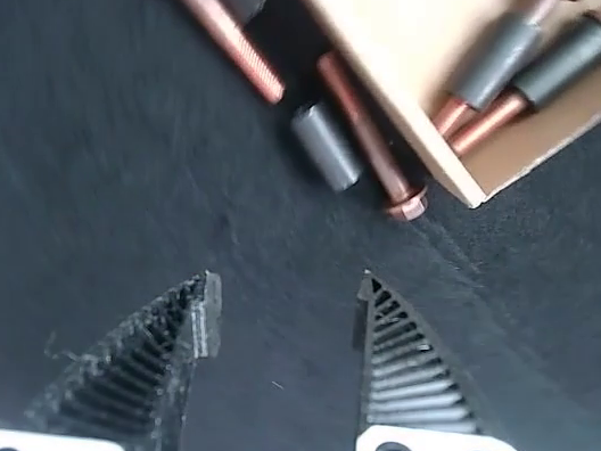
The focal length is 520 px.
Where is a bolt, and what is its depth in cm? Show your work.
Position in the image: (409, 203)
Opposite edges: (341, 65), (414, 218)
Size in pixels = sqrt((414 - 341)^2 + (218 - 65)^2) = 170 px
Real size: about 7.5 cm
Depth = focal length * real size / size in pixels = 520 * 7.5 / 170 = 22.9 cm
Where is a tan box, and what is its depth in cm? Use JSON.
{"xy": [404, 7], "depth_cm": 20.7}
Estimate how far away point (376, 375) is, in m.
0.094
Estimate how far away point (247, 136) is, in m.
0.224
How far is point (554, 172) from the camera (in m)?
0.235
